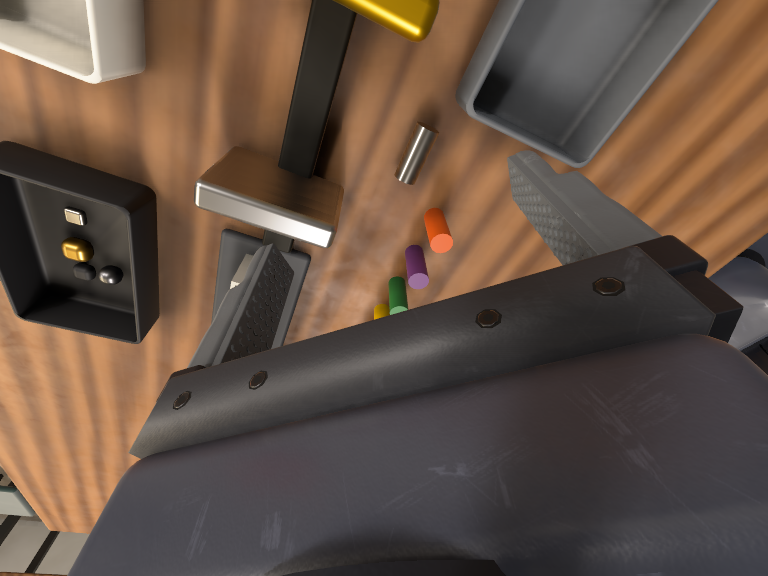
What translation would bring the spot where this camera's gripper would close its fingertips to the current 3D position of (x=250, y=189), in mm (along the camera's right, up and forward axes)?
(-107, 46, 103)

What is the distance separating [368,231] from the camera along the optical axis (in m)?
0.368

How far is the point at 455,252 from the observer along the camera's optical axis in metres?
0.388

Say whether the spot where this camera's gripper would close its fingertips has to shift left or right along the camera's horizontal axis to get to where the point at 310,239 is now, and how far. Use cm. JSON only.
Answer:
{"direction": "left", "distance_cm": 6.3}

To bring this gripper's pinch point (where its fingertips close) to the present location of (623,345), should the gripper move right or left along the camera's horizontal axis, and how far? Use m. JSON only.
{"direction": "right", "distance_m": 0.035}

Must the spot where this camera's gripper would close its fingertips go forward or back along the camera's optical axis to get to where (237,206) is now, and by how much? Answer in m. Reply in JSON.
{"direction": "forward", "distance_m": 0.097}

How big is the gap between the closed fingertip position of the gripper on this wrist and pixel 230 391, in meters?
0.103

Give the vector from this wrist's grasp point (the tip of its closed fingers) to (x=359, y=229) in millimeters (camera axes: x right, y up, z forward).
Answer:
(-30, 34, 213)

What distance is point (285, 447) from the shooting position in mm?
56

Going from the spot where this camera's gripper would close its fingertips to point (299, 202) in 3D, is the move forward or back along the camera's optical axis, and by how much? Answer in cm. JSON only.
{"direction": "forward", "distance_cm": 11.8}

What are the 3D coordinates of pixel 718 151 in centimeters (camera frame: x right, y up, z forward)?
(32.6, 13.3, 31.9)

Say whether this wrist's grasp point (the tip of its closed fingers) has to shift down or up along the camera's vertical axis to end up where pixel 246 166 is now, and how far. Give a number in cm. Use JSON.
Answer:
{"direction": "up", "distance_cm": 7.3}

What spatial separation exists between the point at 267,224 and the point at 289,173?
7.0cm

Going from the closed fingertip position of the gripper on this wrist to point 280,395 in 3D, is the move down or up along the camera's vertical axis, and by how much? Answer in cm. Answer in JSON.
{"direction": "down", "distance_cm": 5.3}

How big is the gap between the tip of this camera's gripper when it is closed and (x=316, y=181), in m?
0.187

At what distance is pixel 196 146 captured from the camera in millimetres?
307

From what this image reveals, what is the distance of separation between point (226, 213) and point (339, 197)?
0.330 ft

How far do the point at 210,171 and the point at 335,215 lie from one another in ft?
0.330

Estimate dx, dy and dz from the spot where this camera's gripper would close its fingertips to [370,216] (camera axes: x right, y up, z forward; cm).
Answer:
(-1.7, 4.7, 20.3)

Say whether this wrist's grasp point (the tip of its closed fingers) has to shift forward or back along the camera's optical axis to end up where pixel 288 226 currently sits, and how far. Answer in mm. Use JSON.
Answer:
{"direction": "forward", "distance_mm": 109}
